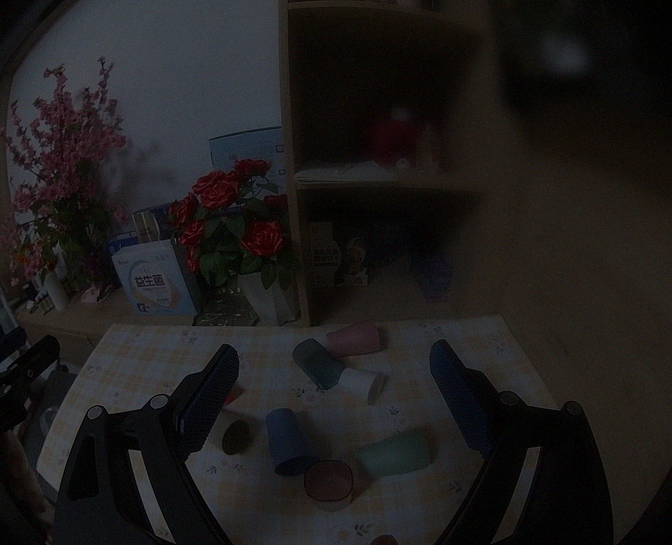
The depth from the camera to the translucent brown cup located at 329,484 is 25 centimeters.
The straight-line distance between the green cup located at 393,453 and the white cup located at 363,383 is 15 centimeters.
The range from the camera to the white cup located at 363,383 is 42 centimeters.
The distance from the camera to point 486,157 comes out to 45 centimeters.
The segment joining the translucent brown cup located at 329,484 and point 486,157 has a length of 66 centimeters.
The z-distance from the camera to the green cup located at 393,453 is 30 centimeters.
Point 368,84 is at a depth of 62 centimeters.
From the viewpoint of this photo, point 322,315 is 71 centimeters away.
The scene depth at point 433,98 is 61 centimeters.
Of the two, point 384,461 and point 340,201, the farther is point 340,201.
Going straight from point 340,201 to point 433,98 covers 47 centimeters.
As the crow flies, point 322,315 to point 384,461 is 46 centimeters.
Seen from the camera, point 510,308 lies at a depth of 58 centimeters.
